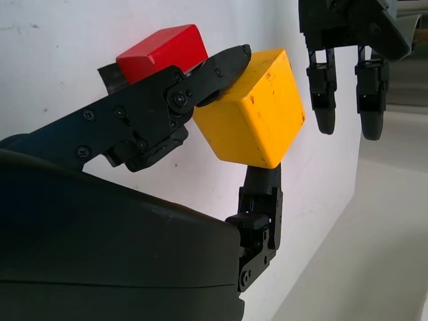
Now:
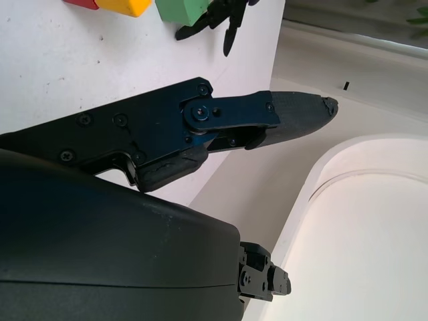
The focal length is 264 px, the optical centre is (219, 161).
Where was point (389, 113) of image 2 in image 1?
out of view
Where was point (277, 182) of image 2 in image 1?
[378, 287]
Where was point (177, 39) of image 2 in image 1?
hidden
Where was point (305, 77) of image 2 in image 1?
[390, 156]
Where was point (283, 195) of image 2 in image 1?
[391, 307]
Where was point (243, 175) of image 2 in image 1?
[330, 275]
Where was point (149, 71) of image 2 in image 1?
[229, 170]
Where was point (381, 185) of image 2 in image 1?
out of view
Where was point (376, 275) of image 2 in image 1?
out of view
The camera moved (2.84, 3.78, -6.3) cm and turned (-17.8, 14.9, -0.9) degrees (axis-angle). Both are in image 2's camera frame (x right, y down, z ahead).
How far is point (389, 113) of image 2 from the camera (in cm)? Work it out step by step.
Same point in image 1: out of view, so can't triangulate
Estimated depth ≈ 160.7 cm
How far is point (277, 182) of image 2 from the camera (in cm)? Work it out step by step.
Same point in image 1: (378, 287)
Lens distortion: small
With the camera's turn undone = (378, 287) rotated by (17.8, -14.9, 0.9) degrees = (285, 190)
Disparity in x = 285 - 277 = 8 px, too small to triangulate
Estimated depth ≈ 126.4 cm
